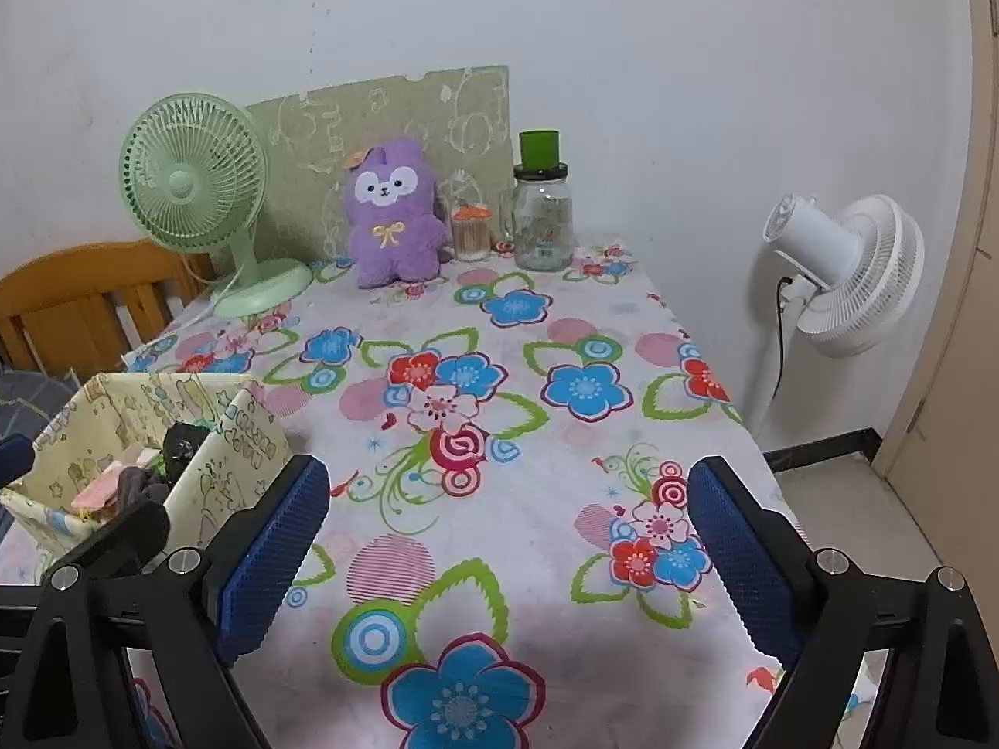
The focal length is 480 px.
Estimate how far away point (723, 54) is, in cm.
62.3
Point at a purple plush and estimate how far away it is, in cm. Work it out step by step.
Location: (396, 238)
Edge pixels: (349, 224), (433, 204)
Size in the image = sqrt((433 - 349)**2 + (224 - 204)**2) = 86 px
True size ~ 12.1 cm
Depth = focal length * true size / size in the image = 480 * 12.1 / 86 = 67.5 cm
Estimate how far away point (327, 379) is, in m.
0.46
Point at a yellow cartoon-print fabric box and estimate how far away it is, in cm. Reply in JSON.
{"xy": [113, 413], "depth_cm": 31.5}
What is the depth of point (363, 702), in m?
0.19
